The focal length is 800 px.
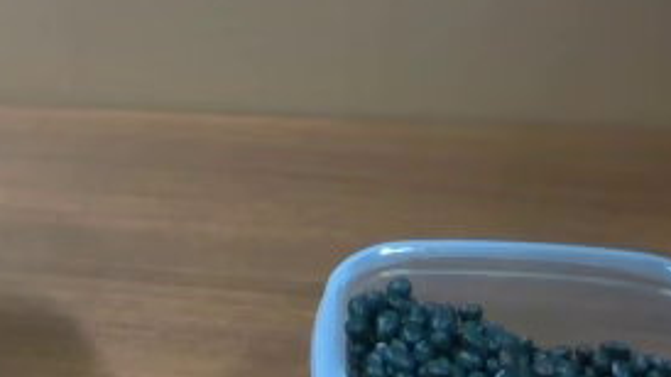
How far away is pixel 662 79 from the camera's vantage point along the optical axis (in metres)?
0.614

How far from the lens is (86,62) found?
2.034 feet

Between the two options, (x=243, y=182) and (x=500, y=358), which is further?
(x=243, y=182)

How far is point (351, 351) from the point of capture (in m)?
0.295

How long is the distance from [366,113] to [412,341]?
0.357m

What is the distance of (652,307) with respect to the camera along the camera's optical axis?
33.7 centimetres

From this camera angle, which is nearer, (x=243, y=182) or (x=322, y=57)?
(x=243, y=182)

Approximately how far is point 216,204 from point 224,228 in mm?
28

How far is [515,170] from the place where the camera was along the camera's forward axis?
22.00 inches

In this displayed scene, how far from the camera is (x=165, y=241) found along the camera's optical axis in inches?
18.28

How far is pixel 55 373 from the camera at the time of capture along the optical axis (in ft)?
1.198

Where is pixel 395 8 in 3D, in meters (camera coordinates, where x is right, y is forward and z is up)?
(0.043, 0.592, 0.134)

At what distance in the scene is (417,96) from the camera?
0.627 meters

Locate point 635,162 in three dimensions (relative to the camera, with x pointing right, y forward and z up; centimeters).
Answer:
(20.5, 57.6, 1.9)

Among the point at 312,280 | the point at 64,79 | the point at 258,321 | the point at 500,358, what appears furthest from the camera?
the point at 64,79

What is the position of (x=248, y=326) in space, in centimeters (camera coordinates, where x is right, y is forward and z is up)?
(-4.5, 40.1, -6.9)

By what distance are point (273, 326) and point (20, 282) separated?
14.3 centimetres

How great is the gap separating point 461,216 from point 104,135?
0.269 metres

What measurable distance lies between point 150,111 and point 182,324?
0.891ft

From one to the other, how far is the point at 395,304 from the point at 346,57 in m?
0.331

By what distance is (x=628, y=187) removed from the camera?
54.4 cm

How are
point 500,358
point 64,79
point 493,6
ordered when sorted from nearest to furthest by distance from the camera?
point 500,358 < point 493,6 < point 64,79

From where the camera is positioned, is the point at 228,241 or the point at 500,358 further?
the point at 228,241
